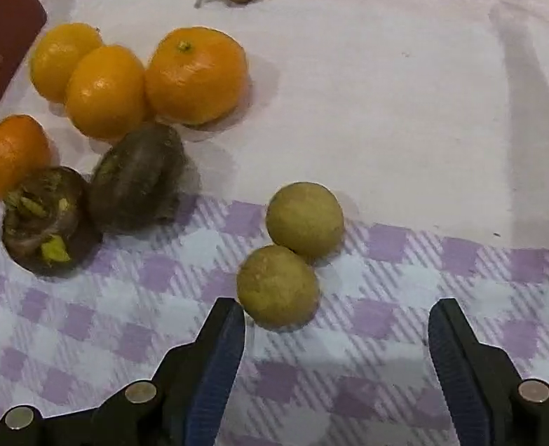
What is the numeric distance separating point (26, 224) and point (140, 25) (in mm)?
124

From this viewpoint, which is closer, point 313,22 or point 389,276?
point 389,276

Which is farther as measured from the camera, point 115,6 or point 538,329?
point 115,6

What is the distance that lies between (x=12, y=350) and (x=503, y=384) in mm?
173

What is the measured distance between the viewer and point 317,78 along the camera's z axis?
175mm

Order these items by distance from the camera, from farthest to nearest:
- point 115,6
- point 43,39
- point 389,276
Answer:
point 115,6
point 43,39
point 389,276

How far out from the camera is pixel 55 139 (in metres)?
0.185

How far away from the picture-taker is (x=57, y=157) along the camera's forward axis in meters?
0.181

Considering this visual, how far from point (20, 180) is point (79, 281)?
0.156ft

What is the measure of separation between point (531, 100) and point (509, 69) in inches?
0.78

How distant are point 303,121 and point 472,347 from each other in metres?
0.111

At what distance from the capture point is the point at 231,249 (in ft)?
0.497

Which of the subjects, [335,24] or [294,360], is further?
[335,24]

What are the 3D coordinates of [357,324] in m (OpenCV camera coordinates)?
(0.026, 0.033, 0.136)

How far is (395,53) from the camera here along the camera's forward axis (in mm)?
175

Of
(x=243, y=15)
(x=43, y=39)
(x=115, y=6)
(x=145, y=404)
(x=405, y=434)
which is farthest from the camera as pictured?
(x=115, y=6)

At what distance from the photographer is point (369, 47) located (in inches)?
7.03

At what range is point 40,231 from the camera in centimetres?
14.1

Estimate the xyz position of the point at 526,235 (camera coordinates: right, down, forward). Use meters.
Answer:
(0.090, 0.006, 0.136)

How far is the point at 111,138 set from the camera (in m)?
0.166

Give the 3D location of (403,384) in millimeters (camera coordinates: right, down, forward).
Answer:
(39, 52, 126)

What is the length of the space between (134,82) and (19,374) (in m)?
0.125

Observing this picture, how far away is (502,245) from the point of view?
0.450 ft
